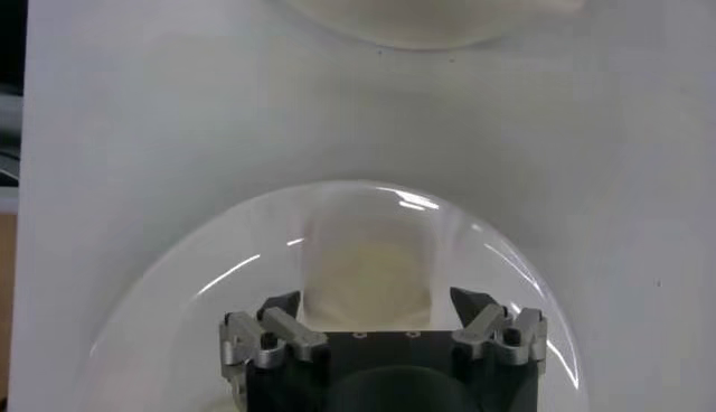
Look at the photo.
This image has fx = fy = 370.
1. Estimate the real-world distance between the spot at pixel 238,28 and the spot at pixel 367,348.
About 21.6 centimetres.
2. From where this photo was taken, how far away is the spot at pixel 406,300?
Around 24.4 centimetres.
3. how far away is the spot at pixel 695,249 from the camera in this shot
About 28.5 centimetres.
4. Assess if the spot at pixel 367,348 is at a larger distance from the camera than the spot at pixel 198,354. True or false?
False.
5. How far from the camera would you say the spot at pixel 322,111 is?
It's roughly 24.8 centimetres from the lens.
